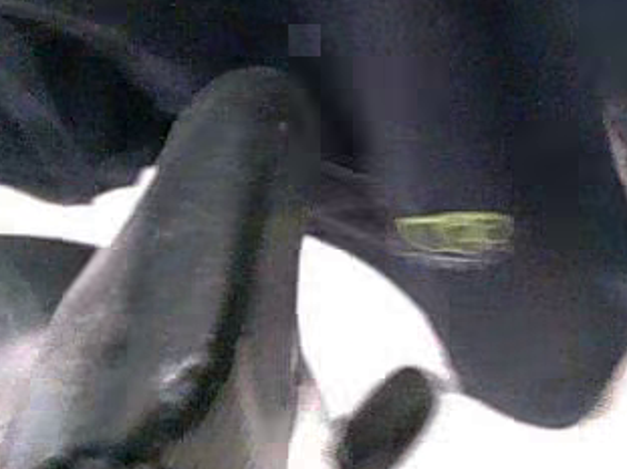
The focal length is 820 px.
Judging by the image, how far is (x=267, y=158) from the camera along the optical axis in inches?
2.92

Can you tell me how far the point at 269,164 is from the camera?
74 millimetres

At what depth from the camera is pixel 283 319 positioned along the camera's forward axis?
0.235 ft

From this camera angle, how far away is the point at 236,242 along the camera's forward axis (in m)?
0.07

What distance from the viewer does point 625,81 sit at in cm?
8.5

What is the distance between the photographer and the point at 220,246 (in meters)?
0.07
